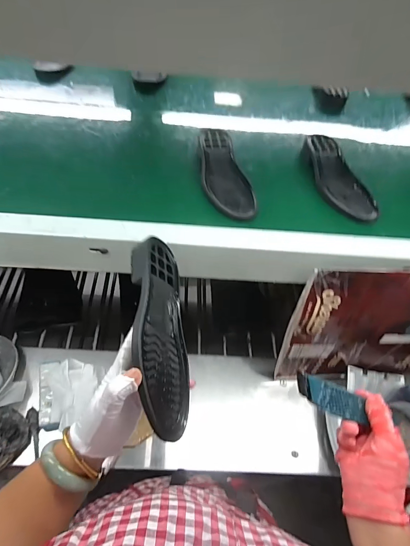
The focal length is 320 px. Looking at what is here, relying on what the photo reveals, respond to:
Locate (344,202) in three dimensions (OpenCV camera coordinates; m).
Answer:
(0.243, -0.120, 0.591)

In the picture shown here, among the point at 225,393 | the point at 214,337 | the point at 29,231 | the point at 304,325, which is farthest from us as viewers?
the point at 214,337

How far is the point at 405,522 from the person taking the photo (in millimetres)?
333

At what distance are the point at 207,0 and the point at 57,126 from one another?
1.424ft

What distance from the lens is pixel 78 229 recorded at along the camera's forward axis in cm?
47.4

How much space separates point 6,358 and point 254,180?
0.633m

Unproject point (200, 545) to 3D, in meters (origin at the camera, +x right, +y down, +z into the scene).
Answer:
(-0.004, 0.230, 0.251)

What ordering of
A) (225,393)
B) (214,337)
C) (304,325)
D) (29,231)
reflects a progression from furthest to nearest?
(214,337) → (225,393) → (304,325) → (29,231)

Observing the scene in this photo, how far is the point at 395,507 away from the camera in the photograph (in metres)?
0.335

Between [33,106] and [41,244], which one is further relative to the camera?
[33,106]

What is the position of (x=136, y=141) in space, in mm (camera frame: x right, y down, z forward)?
(-136, -255, 651)

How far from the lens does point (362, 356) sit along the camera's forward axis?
0.703 metres

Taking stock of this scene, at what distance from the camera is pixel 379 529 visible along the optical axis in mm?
339

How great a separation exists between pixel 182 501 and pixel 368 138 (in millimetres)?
1524

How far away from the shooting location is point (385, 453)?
1.173 ft

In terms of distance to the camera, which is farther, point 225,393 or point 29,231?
point 225,393

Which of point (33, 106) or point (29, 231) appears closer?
point (29, 231)

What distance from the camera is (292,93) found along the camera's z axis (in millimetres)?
834

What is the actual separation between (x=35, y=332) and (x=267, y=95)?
2.651ft

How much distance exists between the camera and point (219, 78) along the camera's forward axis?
33.35 inches

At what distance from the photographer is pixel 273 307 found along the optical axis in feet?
2.770

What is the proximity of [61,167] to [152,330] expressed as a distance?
0.400 meters

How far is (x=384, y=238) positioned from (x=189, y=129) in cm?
42.9
